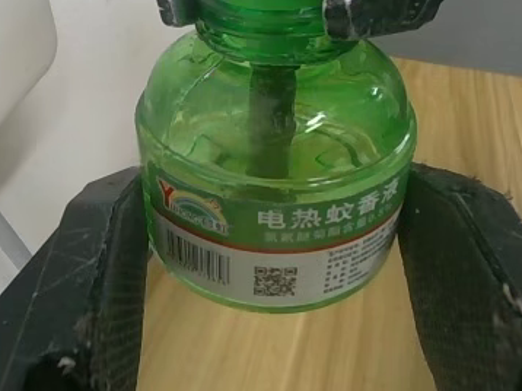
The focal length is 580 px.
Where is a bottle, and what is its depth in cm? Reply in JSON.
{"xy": [276, 127], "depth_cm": 7.8}
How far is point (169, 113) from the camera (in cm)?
8.4
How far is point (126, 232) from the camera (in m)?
0.077
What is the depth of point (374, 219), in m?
0.082
